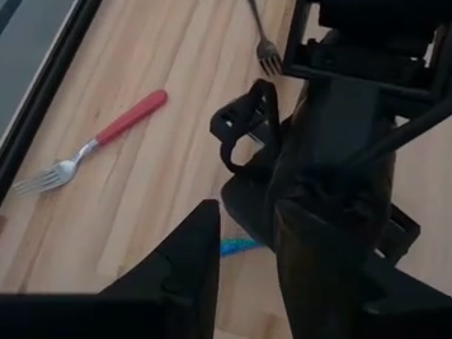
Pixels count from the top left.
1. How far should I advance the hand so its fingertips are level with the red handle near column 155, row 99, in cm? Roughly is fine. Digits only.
37
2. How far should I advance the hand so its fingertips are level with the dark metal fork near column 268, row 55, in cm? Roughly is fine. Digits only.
40
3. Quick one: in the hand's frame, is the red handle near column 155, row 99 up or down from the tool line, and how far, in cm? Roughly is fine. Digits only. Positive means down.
5
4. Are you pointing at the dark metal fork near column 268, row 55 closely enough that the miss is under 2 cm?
No
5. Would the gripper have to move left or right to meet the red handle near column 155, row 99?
left
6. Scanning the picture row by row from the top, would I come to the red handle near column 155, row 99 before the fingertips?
Yes
